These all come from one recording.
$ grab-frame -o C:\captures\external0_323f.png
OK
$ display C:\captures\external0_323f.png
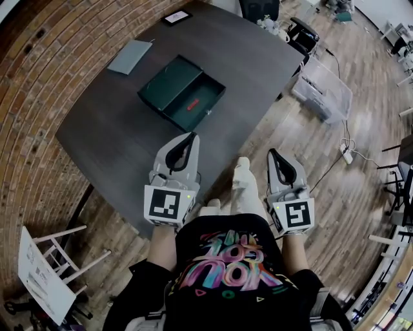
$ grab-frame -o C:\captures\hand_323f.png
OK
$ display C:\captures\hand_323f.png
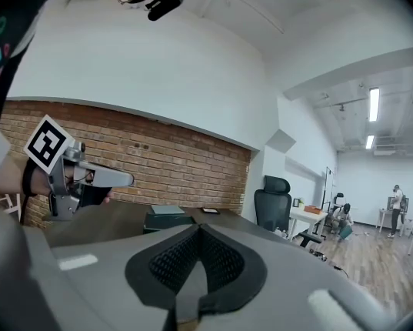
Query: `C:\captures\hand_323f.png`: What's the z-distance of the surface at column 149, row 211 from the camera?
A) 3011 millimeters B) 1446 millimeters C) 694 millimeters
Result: C)
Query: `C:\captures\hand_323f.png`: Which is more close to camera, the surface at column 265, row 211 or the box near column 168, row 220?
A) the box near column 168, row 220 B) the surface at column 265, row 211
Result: A)
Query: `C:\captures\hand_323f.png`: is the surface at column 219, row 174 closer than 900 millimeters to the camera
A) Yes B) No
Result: B)
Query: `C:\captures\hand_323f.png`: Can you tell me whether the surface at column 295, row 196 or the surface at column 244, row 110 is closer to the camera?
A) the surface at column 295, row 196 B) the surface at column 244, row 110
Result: B)
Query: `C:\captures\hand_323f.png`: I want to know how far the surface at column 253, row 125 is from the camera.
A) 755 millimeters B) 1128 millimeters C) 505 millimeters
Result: B)
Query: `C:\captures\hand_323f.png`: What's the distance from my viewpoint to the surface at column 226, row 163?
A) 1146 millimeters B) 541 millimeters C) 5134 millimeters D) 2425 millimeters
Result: A)
